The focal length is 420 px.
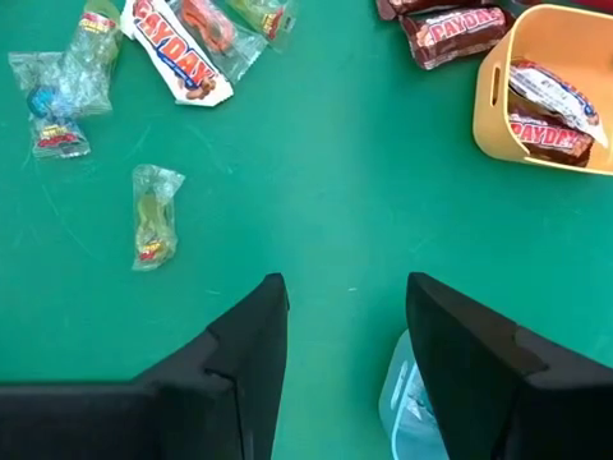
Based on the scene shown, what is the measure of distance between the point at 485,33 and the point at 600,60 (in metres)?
0.101

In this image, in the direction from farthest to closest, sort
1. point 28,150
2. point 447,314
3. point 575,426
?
point 28,150 > point 447,314 > point 575,426

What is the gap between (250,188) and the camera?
0.310 metres

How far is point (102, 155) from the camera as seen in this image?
29.4cm

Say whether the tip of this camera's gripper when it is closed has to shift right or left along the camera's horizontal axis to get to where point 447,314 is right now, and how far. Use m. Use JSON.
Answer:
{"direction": "right", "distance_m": 0.018}

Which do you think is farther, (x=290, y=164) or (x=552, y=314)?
(x=552, y=314)

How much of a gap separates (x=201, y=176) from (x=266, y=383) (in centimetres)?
24.8

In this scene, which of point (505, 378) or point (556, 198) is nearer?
point (505, 378)

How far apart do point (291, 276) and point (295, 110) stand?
0.415ft

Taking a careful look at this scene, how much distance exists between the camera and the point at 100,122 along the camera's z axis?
0.295 meters

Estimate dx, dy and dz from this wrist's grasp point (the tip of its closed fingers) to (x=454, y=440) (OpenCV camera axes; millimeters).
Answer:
(19, 23, -28)

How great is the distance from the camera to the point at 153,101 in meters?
0.301

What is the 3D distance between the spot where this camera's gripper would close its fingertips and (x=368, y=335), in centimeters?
22.3

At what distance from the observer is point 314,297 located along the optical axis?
0.315m

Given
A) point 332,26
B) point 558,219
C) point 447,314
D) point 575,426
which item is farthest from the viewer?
point 558,219

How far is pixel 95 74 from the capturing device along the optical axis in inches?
11.11

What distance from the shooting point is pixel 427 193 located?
330 mm

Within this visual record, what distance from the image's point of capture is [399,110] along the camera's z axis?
1.077 ft

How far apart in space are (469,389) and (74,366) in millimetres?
296

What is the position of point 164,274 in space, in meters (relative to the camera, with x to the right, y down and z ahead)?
(-0.103, 0.032, 0.298)

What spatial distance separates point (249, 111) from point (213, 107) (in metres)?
0.026

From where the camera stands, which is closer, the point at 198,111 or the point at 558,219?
the point at 198,111

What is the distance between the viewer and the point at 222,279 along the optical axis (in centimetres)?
30.5

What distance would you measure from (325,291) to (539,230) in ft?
0.617

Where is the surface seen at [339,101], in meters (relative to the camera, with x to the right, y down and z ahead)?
(0.025, -0.100, 0.321)

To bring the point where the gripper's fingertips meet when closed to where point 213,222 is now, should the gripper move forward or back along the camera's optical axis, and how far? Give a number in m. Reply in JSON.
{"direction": "forward", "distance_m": 0.196}

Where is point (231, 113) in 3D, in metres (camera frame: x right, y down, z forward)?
(-0.056, -0.088, 0.309)
